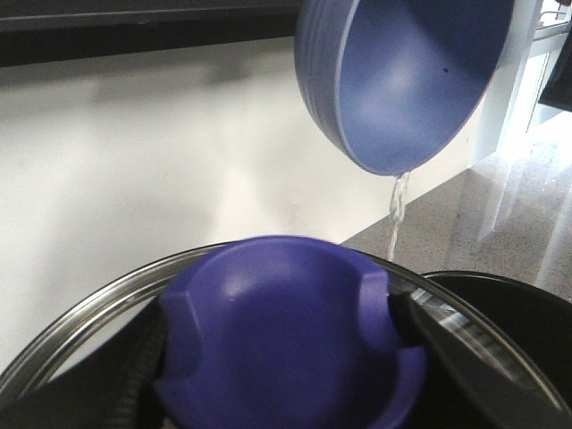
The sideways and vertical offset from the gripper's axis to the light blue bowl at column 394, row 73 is 8.4 cm to the right and 4.2 cm up.
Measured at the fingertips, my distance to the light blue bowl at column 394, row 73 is 26.0 cm.
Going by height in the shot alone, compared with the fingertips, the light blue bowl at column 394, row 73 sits higher.
